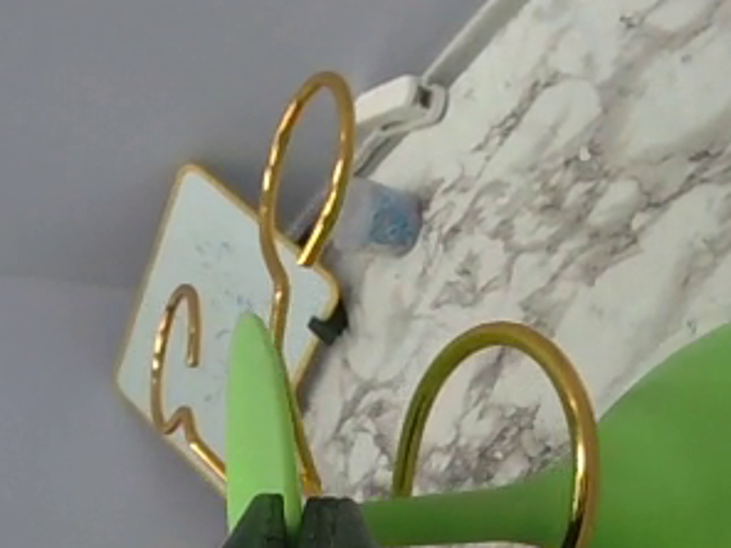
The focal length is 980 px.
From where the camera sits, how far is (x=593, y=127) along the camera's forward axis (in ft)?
2.05

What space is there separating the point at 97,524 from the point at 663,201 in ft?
2.31

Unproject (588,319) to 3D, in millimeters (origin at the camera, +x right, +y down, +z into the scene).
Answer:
(137, 29, 599)

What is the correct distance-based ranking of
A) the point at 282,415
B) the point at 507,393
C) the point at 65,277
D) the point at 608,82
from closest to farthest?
1. the point at 282,415
2. the point at 608,82
3. the point at 507,393
4. the point at 65,277

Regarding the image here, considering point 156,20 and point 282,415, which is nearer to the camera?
point 282,415

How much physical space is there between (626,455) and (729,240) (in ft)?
1.21

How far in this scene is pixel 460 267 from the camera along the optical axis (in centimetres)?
73.6

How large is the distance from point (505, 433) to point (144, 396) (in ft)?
1.71

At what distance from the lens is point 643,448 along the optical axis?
0.17 m

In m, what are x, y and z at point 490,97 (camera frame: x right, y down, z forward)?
(0.092, -0.129, 0.739)

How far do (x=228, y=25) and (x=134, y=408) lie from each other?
0.48 m

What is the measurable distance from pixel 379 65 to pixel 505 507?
0.71 m

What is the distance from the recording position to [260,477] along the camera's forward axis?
6.15 inches

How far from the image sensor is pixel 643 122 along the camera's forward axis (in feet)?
1.92

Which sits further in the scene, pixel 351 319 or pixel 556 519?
pixel 351 319

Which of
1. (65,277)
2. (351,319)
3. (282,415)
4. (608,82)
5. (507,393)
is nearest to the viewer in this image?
(282,415)

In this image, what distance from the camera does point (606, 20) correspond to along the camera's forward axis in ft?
2.07

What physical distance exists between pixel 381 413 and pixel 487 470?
164 millimetres

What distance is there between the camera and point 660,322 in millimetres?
542

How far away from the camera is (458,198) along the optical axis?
75.5 cm

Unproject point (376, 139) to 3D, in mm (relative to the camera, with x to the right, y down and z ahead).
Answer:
(10, -117, 882)

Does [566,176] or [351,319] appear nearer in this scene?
[566,176]

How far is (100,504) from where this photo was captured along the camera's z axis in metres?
1.01
